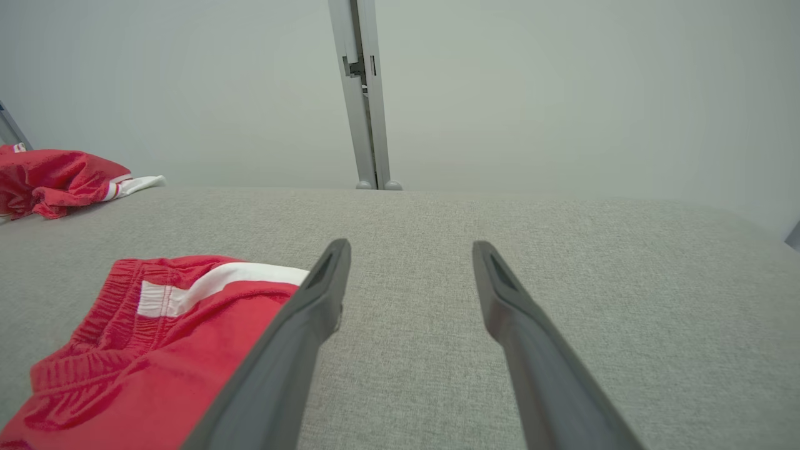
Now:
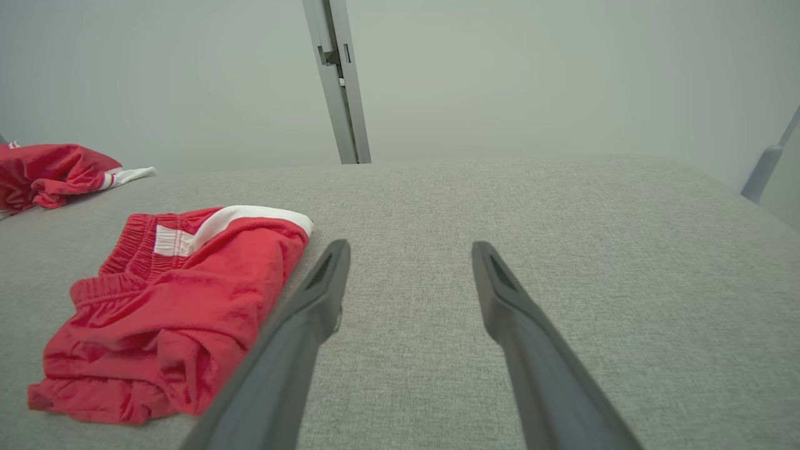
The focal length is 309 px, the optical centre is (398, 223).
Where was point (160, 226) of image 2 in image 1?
[146, 282]
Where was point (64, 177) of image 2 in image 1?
[66, 186]
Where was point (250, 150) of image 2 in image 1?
[265, 158]
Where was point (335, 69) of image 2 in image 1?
[359, 82]
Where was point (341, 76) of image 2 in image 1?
[365, 90]
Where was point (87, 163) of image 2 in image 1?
[92, 172]
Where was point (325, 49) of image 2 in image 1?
[350, 59]
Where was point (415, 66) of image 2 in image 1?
[445, 83]
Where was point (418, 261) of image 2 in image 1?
[447, 345]
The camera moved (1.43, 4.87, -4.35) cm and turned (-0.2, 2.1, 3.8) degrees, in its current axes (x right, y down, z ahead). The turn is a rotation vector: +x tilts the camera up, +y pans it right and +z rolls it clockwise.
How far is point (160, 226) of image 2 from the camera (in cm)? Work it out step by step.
Same point in image 1: (146, 282)
Lens distortion: small
Corrected for the turn = (146, 282) rotated by (0.2, -2.1, -3.8) degrees = (131, 300)
Disparity in y = 300 - 226 = 74 px
Pixels from centre = 300 - 223 = 77 px
Depth = (focal length * move down - pixels from centre * move ahead) / disparity = (309 * 4.87 - 77 * (-4.35)) / 74 = (1504.83 - (-334.95)) / 74 = 1839.78 / 74 = 24.9 cm
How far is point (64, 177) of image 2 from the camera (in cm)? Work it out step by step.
Same point in image 1: (66, 186)
Lens distortion: too large to triangulate
Estimated depth: about 46.4 cm
